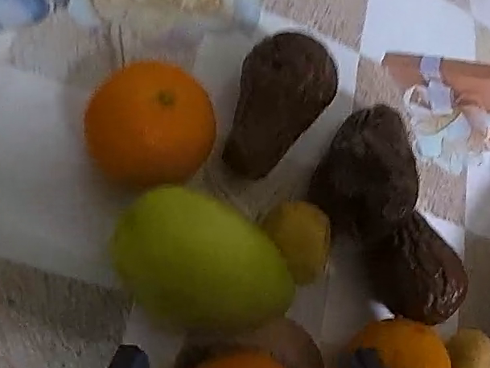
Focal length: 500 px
Q: Give me the width of the green fruit seen at 191,258, please. (Unit: cm)
A: 3 centimetres.
Q: Quick one: depth of the green fruit seen at 191,258? (Unit: cm)
A: 12 centimetres.
Q: Roughly how far is the green fruit seen at 191,258 from the small yellow fruit seen at 298,229 in the actual scene? (Unit: cm)
A: 4 centimetres.
Q: For the small yellow fruit seen at 298,229 and the orange seen at 151,120, whose distance to the camera is larger?
A: The small yellow fruit.
Q: Can you estimate how long the green fruit seen at 191,258 is? (Unit: cm)
A: 5 centimetres.
